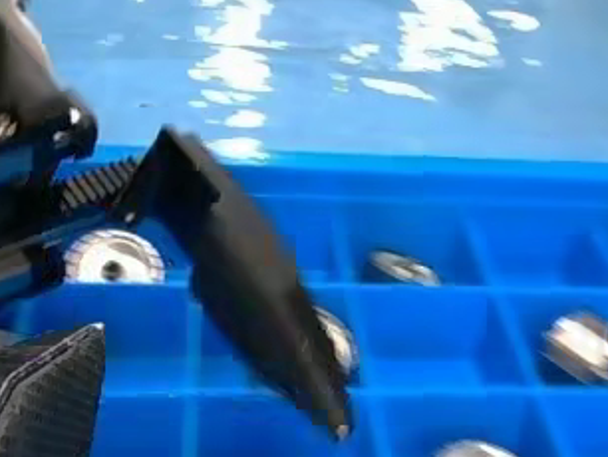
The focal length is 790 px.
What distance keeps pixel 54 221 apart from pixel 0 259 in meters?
0.01

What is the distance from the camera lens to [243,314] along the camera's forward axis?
0.526 ft

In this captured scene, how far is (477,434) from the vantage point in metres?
0.25

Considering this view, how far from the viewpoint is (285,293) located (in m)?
0.16

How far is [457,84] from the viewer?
527 mm

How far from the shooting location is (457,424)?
0.801 feet

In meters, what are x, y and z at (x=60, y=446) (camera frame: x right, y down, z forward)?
(-0.027, 0.024, 0.084)

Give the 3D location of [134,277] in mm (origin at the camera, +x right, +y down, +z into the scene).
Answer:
(-61, 18, 280)

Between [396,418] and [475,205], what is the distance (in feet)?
0.36

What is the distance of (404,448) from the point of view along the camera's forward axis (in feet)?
0.79

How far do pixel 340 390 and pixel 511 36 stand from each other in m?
0.51

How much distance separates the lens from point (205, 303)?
17.2 centimetres

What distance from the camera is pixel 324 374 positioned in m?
0.15

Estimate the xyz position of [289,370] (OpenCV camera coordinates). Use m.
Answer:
(-0.003, 0.028, 0.154)

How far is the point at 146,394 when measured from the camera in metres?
0.22
